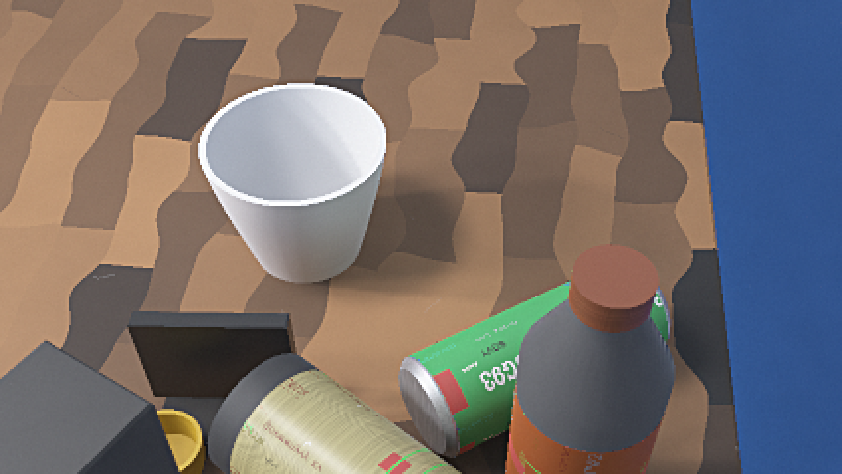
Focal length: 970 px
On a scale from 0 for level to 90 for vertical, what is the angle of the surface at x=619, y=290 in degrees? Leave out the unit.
0
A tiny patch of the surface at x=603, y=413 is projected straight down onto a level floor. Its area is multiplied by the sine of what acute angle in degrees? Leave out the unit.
28
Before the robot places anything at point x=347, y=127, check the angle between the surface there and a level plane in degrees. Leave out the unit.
78
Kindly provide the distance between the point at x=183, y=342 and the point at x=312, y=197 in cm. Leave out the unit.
15.2
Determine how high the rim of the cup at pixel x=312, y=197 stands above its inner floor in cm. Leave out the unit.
7.5
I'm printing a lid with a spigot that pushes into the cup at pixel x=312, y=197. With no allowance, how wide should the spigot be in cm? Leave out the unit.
9.1
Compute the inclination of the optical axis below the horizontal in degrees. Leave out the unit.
46
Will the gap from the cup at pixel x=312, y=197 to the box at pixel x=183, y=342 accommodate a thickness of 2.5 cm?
yes
